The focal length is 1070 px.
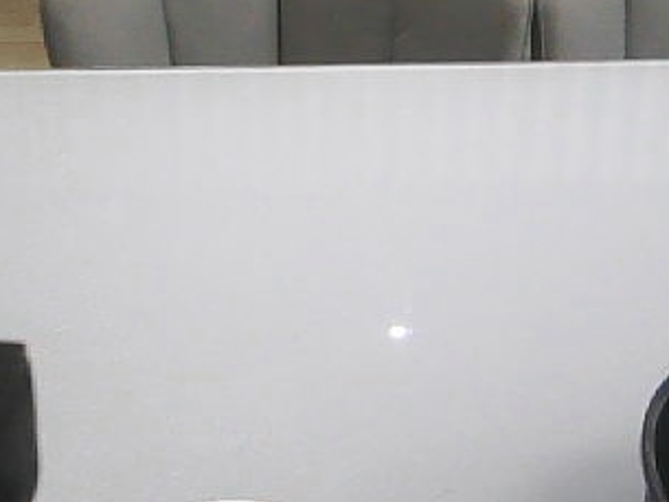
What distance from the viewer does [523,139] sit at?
2.562ft

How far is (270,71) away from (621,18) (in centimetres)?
46.1

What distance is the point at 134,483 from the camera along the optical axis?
0.483m

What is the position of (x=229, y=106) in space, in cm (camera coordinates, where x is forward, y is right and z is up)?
(82.5, -8.1, 11.1)

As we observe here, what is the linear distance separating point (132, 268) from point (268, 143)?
7.02 inches

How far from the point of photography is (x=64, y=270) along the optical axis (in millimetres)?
629

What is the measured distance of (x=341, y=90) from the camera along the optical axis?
2.794 ft

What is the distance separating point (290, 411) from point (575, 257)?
0.216 meters

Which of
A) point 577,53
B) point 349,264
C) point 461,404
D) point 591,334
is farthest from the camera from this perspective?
point 577,53

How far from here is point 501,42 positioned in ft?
3.519

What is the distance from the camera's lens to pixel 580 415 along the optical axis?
0.518 m

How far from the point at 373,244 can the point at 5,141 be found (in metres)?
0.290

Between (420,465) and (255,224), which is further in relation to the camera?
(255,224)

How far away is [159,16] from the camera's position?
109.2 centimetres

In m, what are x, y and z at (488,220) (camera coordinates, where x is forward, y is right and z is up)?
(0.679, 0.098, 0.019)

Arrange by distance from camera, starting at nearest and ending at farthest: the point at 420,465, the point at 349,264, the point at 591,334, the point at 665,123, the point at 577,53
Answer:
the point at 420,465
the point at 591,334
the point at 349,264
the point at 665,123
the point at 577,53

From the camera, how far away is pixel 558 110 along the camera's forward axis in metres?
0.822

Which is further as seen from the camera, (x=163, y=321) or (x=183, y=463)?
(x=163, y=321)

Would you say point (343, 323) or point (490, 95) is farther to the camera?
point (490, 95)

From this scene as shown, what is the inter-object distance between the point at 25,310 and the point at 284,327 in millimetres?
141

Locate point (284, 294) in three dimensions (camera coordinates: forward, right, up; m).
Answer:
(0.608, -0.028, -0.024)

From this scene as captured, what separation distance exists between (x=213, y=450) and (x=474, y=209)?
0.880 feet

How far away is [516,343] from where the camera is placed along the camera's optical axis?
56.9 cm
